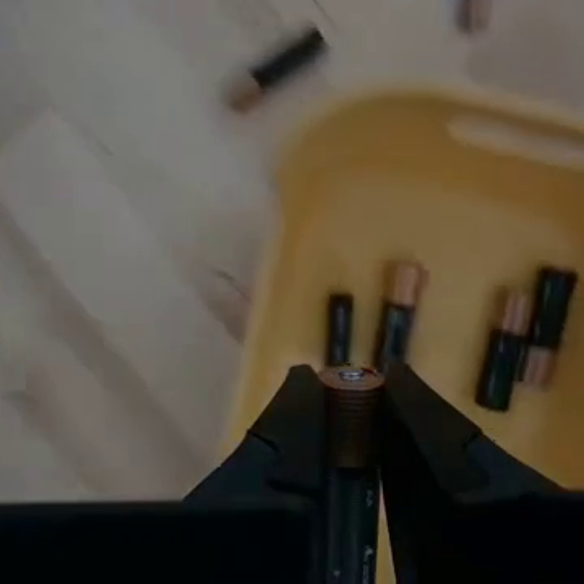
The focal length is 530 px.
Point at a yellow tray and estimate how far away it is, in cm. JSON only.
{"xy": [489, 188], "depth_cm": 21.2}
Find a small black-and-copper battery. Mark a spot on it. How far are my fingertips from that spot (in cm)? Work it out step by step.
Where the fingertips would meet: pixel (341, 386), depth ~ 10.9 cm
Small black-and-copper battery: pixel (503, 356), depth ~ 21.2 cm
Ahead = object depth - fingertip depth = 21.2 - 10.9 = 10.3 cm
Right of the fingertips ~ 7.5 cm
Down from the fingertips ~ 0.6 cm
Total distance = sqrt(ahead**2 + right**2 + down**2) = sqrt(10.3**2 + 7.5**2 + 0.6**2) = 12.8 cm
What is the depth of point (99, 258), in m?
0.21
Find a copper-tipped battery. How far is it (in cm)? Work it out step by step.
Position in the image: (352, 383)
Edge pixels: (351, 367), (351, 468)
Apparent span = 468 - 367 = 101 px
True span ~ 1.8 cm
Depth = focal length * true span / apparent span = 530 * 1.8 / 101 = 9.4 cm
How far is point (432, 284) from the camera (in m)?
0.22
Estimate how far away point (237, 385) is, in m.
0.22
